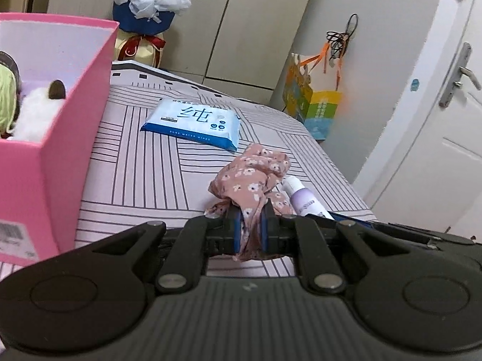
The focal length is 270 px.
the blue-and-white tissue pack located at <181, 119> size along longest axis: 12 cm.
which farther the pink floral cloth located at <246, 181> vs the blue-and-white tissue pack located at <181, 119>: The blue-and-white tissue pack.
depth at the pink box located at <30, 223>: 10 cm.
distance from the pink floral cloth located at <246, 181> to the blue-and-white tissue pack located at <181, 119>: 22 cm.
